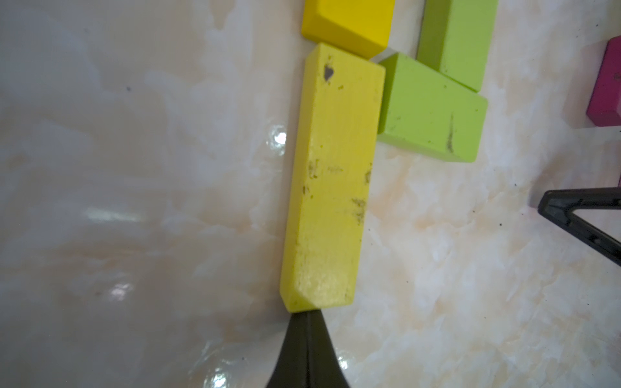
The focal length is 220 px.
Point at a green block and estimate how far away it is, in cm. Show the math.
Pixel: (458, 22)
Edge pixels: (420, 34), (489, 46)
Size in the image = √((489 - 420)² + (46 - 34)²) = 70 px
Actual size ≈ 3.2 cm
Distance from the camera = focal length × actual size / size in the image = 220 × 3.2 / 70 = 10.1 cm
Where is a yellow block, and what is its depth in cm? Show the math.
Pixel: (350, 25)
Edge pixels: (301, 29), (390, 29)
Size in the image = 390 - 301 = 89 px
Actual size ≈ 3.2 cm
Distance from the camera = focal length × actual size / size in the image = 220 × 3.2 / 89 = 7.9 cm
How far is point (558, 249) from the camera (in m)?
0.190
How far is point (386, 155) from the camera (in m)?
0.105
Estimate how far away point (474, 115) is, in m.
0.104
